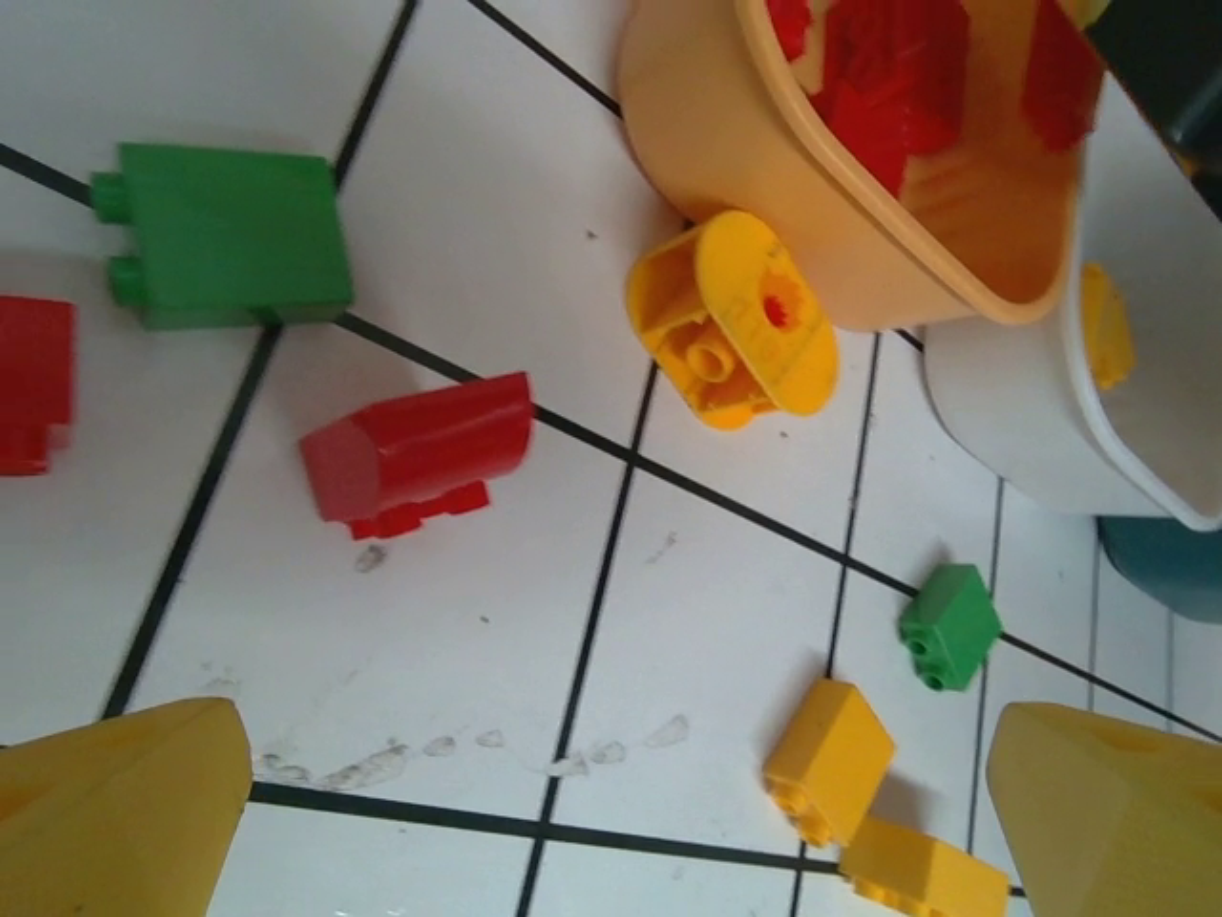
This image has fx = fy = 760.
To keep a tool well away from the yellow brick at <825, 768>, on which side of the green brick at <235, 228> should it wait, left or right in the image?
left
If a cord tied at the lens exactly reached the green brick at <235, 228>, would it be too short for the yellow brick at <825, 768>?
yes
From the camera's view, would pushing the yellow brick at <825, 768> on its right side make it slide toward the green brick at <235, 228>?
yes
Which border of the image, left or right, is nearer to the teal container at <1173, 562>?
right
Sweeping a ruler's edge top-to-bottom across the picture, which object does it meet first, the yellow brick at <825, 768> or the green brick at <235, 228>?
the green brick
